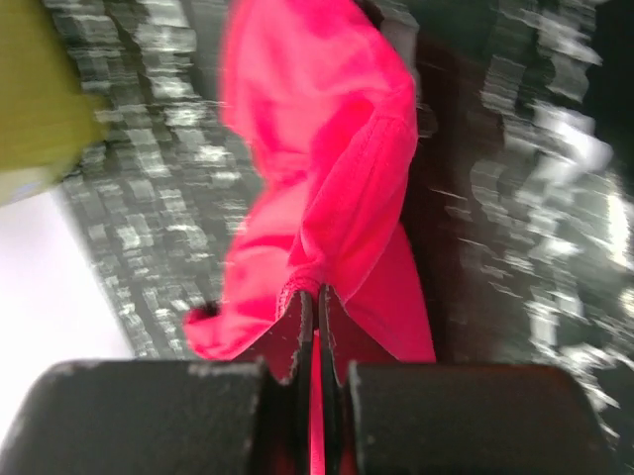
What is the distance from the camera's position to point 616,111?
187mm

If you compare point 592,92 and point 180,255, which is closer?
point 592,92

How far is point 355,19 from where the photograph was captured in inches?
8.99

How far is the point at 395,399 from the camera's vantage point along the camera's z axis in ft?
0.106

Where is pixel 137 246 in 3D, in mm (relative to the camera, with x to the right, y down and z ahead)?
(-285, 8, 599)

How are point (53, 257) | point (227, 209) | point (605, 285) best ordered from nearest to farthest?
point (605, 285)
point (227, 209)
point (53, 257)

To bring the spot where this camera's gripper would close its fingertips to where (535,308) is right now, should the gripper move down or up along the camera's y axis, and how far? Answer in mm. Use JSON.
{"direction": "down", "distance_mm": 24}

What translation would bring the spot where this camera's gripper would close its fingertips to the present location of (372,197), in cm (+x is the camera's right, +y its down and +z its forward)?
(2.5, -3.9, 2.1)

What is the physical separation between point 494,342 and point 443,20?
218mm

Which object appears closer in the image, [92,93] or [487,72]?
[487,72]

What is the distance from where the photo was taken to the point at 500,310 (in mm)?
269

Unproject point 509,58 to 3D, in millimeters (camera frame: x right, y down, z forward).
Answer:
(101, -98, 205)

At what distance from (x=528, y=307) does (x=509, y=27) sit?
6.70 inches

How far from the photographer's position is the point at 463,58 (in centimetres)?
21.9

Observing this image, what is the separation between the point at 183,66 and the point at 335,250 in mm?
298

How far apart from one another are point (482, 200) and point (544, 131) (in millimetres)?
53

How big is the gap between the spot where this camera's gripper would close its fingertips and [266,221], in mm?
188

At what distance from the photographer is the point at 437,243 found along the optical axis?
0.278 meters

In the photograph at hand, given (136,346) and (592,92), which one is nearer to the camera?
(592,92)

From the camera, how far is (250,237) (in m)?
0.348

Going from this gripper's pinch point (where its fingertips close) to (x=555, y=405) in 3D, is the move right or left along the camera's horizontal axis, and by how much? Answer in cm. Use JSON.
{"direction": "right", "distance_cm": 2.1}

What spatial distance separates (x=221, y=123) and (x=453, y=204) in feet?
0.746

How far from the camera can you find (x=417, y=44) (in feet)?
0.754

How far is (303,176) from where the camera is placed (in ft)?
0.993

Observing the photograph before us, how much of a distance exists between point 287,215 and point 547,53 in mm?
196

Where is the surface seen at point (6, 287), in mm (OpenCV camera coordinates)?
(-607, 88, 739)

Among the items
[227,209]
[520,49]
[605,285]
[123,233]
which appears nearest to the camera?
[520,49]
